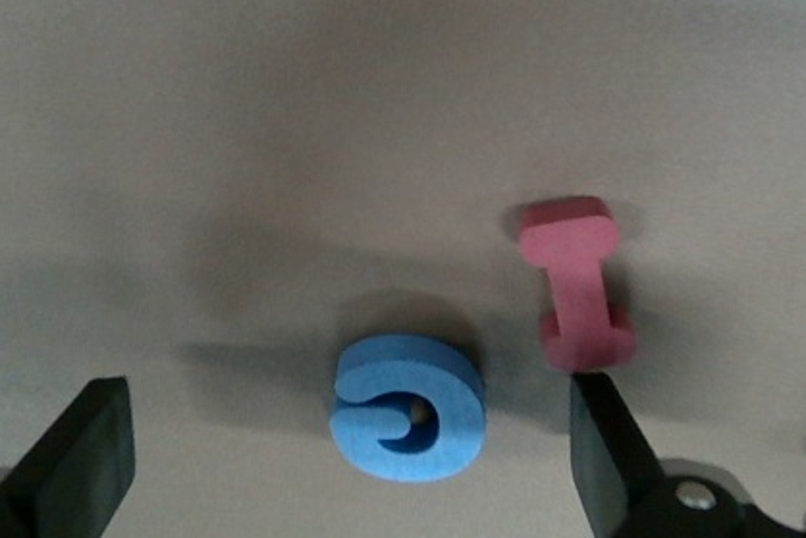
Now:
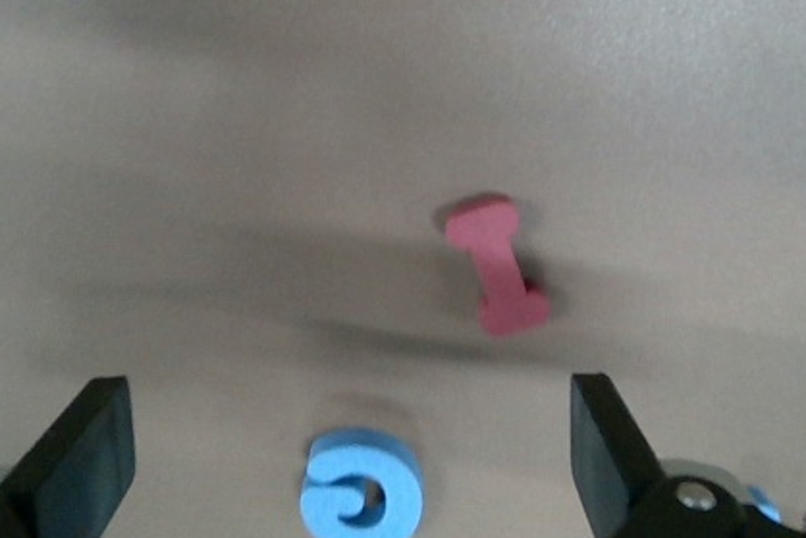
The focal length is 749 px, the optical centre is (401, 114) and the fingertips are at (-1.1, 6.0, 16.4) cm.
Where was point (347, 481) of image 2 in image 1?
[387, 399]
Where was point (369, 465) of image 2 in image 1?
[414, 381]
